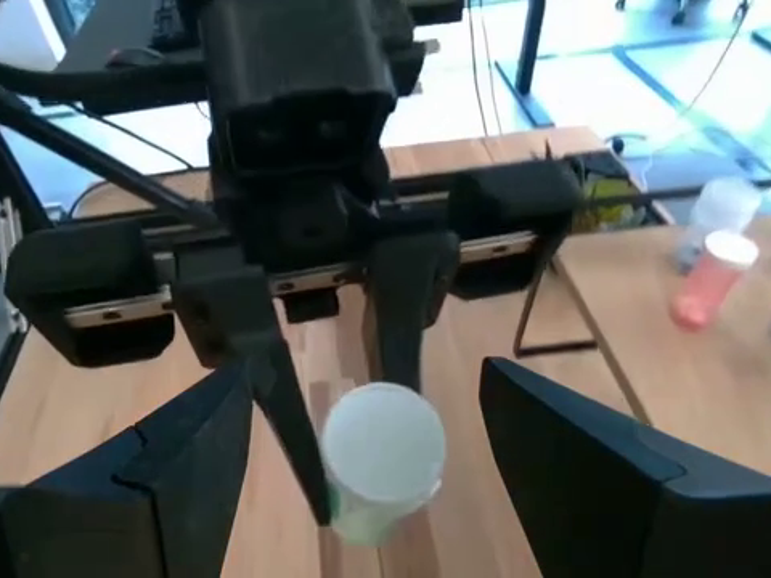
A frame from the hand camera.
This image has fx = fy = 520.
Input: Does moving the white bottle at (726, 206) to the image centre require decreasing its x-coordinate?
Output: yes
Input: Which direction of camera yaw, left or right, would bring the white bottle at (726, 206) closer to the middle of the image?
Output: right
